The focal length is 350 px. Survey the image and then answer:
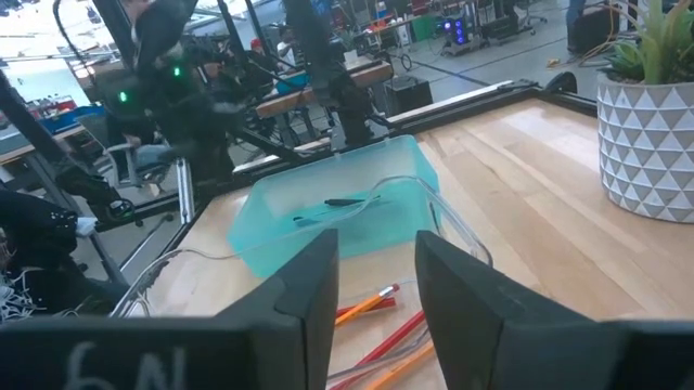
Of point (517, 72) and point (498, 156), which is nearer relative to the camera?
point (498, 156)

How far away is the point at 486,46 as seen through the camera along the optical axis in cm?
468.7

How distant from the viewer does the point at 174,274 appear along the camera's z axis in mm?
514

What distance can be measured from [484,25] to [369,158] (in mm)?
4627

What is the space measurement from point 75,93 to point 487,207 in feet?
15.15

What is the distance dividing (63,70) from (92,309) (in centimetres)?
435.2

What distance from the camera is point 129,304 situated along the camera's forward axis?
1.513 feet

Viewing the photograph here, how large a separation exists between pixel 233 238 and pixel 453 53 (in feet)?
16.01

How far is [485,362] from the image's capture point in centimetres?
6.2

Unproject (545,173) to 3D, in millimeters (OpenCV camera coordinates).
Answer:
(257, -26, 450)

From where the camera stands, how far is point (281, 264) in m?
0.42

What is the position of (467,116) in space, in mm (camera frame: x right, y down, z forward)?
(255, -164, 738)

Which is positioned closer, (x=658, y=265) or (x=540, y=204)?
(x=658, y=265)

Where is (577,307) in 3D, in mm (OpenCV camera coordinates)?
(176, 86, 265)

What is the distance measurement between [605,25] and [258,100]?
3.38 m

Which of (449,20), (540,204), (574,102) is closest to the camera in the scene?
(540,204)

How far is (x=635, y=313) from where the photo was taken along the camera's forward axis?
24.7 cm

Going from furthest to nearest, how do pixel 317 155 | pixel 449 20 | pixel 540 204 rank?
pixel 449 20
pixel 317 155
pixel 540 204

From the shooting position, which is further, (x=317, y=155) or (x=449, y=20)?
(x=449, y=20)

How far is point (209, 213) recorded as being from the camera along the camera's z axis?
70.2cm

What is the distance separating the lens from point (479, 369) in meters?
0.06

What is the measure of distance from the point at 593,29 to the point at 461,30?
1485mm

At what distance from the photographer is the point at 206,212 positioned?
0.72 m
